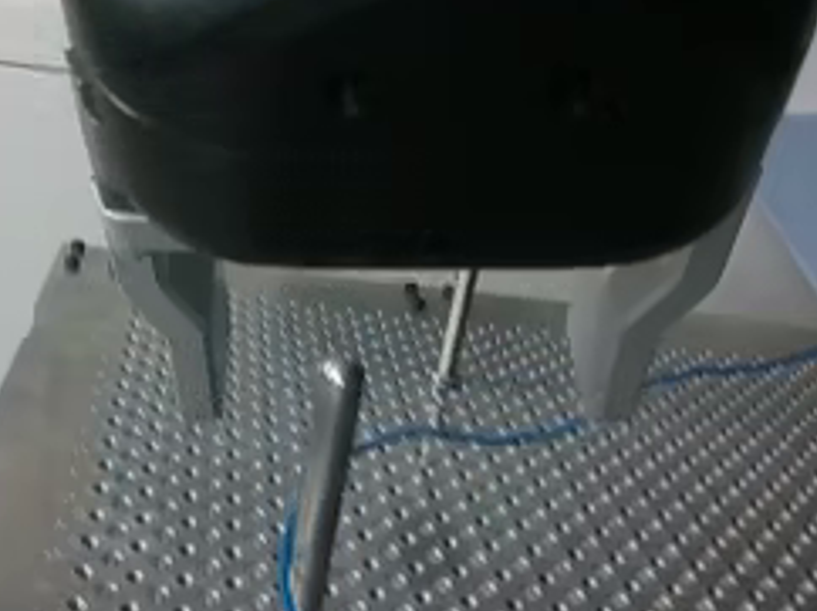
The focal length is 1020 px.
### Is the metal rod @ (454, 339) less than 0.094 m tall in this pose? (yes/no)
Yes.

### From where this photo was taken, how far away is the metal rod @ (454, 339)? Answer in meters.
Around 0.613 m.

